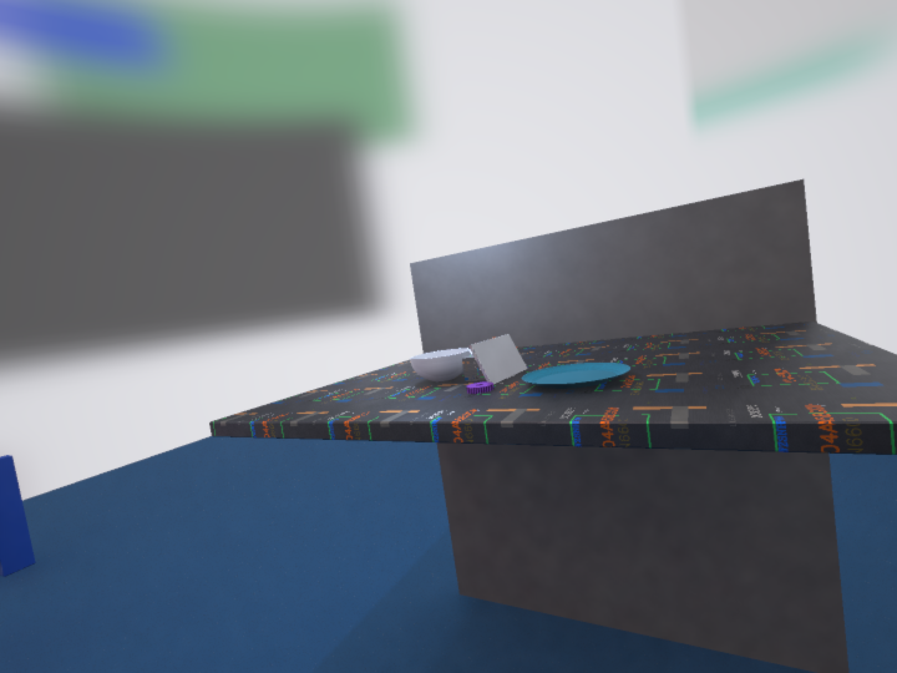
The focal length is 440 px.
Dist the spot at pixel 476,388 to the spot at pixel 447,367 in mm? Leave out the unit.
150
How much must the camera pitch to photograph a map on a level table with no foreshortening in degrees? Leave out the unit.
86
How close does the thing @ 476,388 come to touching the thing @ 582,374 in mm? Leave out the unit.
50
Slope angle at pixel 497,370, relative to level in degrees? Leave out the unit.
67
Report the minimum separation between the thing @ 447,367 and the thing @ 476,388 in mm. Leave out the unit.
108
